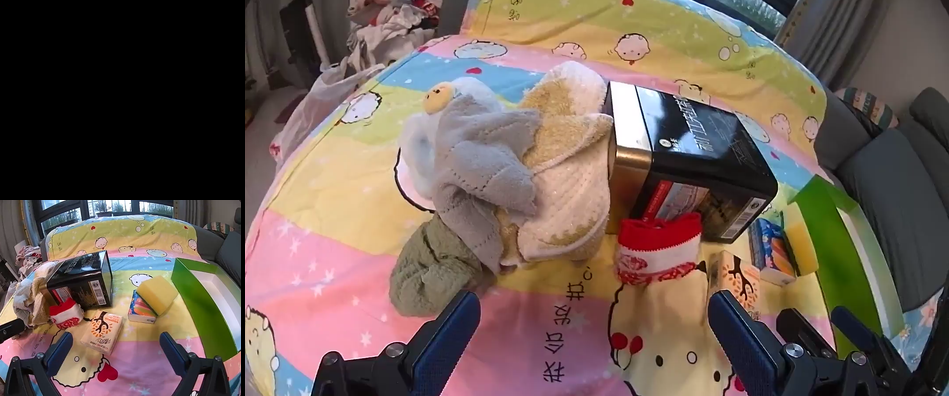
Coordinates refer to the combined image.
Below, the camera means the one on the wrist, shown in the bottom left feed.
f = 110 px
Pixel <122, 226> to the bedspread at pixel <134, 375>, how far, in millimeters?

about 634 mm

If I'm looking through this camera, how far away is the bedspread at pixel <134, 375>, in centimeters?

about 12.5 cm

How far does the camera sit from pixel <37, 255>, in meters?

about 0.552 m

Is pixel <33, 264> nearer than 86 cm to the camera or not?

yes

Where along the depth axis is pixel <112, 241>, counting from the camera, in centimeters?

about 52.6 cm

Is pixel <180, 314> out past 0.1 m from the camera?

yes

